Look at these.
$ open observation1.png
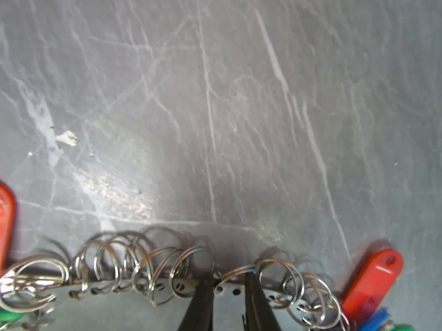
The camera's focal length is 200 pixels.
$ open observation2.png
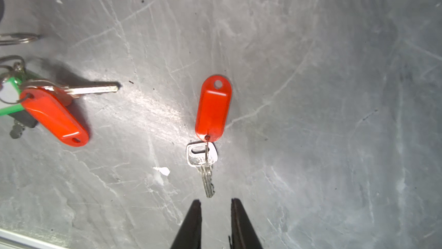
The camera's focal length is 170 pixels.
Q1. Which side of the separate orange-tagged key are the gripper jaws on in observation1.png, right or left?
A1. left

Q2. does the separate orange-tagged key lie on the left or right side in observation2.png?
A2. left

